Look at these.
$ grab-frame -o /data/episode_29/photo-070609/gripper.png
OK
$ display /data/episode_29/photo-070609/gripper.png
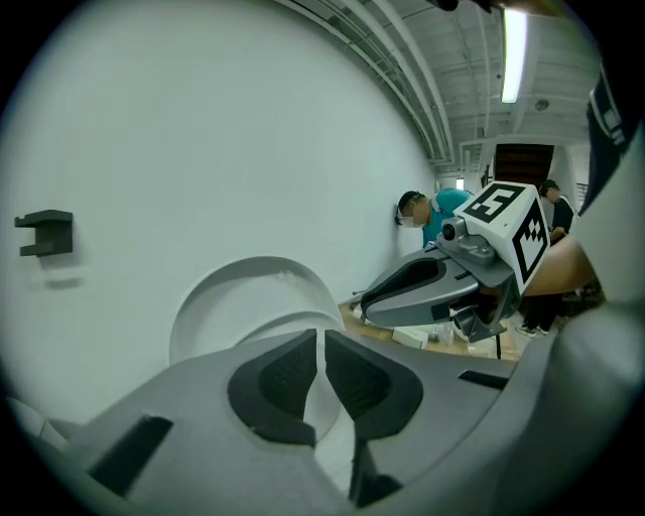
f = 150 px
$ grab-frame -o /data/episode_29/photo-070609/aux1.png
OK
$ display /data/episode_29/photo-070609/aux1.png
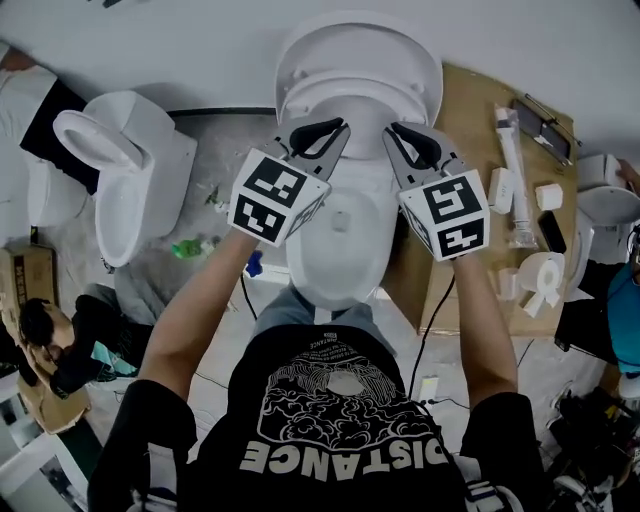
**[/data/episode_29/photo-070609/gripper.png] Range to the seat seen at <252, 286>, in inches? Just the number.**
9.8

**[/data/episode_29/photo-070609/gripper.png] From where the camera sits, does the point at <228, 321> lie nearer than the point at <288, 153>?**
yes

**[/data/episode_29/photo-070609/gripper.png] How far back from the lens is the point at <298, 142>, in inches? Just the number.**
21.2

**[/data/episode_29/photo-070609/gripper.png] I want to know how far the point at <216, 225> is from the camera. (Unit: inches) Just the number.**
15.2

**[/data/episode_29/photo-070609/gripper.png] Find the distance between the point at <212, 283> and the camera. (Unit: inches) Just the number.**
7.7

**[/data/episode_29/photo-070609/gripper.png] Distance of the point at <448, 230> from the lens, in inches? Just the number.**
5.2

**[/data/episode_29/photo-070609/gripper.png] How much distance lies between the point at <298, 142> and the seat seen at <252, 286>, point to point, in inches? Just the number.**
23.4

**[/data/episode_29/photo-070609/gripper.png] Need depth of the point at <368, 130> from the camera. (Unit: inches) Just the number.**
35.3

